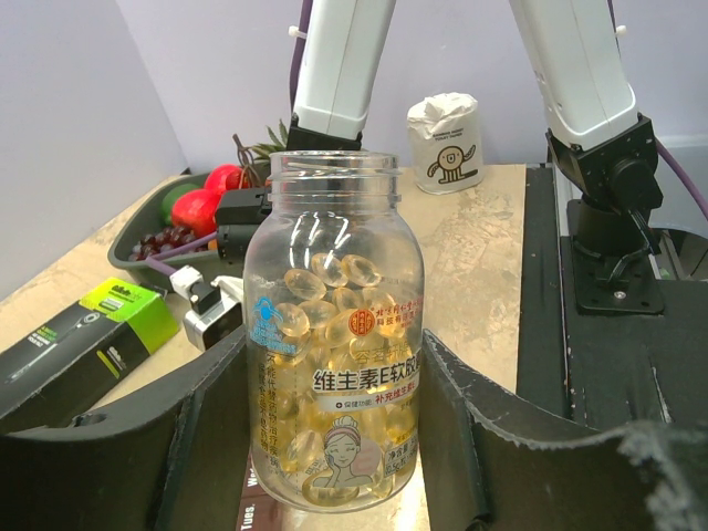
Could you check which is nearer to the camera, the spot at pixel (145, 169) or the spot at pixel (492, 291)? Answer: The spot at pixel (492, 291)
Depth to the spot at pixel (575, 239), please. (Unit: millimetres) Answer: 462mm
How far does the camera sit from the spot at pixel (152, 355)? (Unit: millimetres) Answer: 466mm
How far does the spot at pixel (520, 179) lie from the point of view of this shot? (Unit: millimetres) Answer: 630mm
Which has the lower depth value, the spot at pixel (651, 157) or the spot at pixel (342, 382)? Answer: The spot at pixel (342, 382)
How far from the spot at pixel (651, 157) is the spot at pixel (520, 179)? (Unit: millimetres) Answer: 272mm
